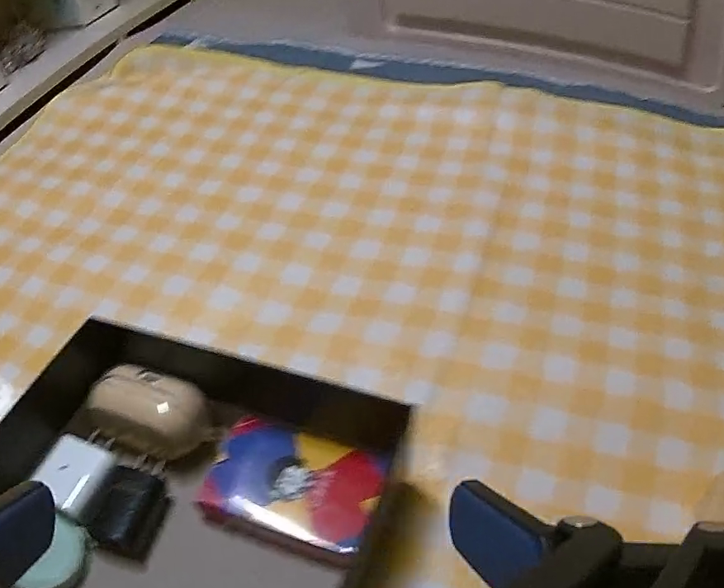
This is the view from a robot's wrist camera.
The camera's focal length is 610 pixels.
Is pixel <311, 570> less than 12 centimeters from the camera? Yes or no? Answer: no
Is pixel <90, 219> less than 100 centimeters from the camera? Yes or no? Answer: yes
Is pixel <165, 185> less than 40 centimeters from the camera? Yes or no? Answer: no
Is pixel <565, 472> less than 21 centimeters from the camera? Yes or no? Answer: no
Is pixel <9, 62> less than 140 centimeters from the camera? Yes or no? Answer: yes
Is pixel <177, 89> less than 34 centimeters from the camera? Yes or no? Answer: no
